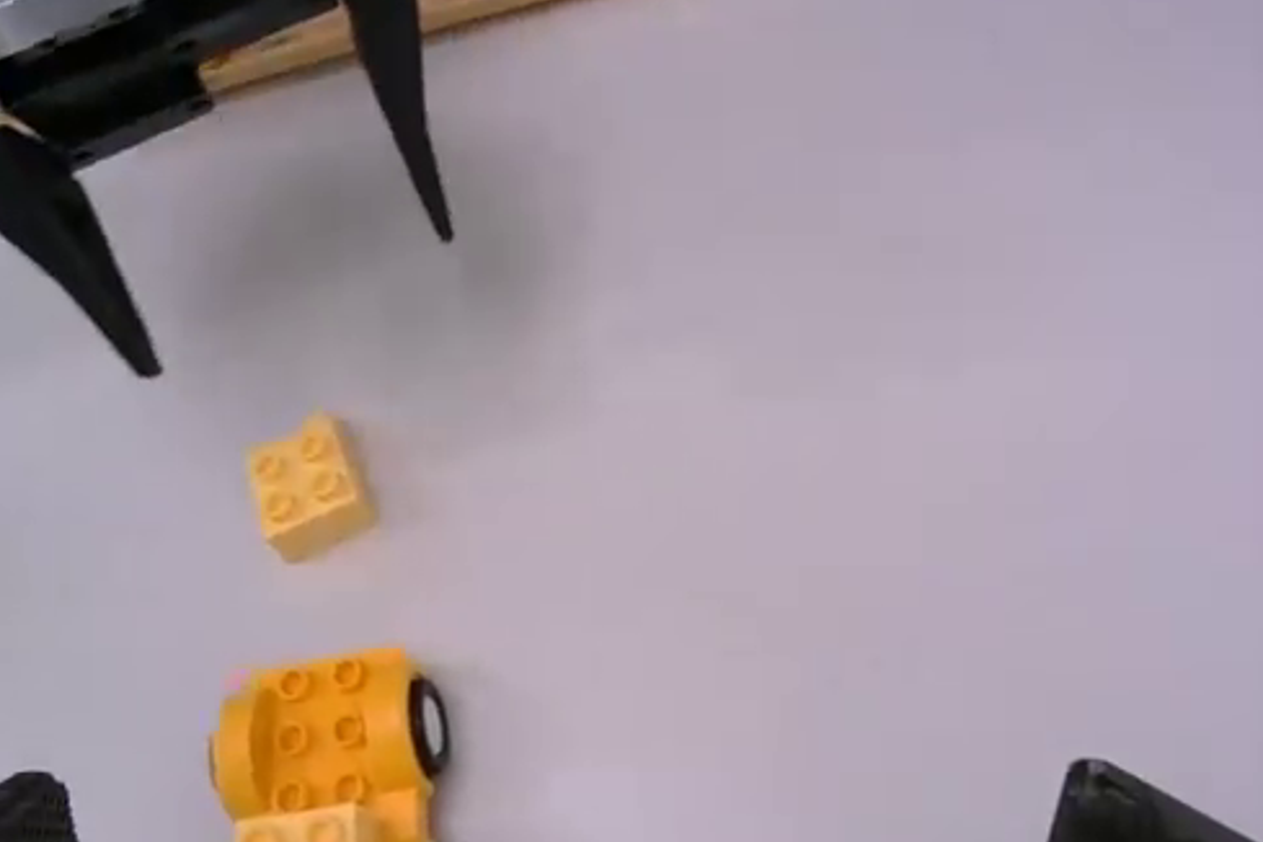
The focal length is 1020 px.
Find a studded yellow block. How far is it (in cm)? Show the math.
Location: (311, 494)
Edges: (282, 440), (334, 544)
Apparent size = √((334 − 282)² + (544 − 440)²) = 116 px
Physical size ≈ 3.9 cm
Depth = focal length × physical size / apparent size = 1020 × 3.9 / 116 = 34.3 cm
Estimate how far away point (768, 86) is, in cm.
40.5
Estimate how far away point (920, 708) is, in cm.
27.1
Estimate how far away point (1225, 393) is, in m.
0.301
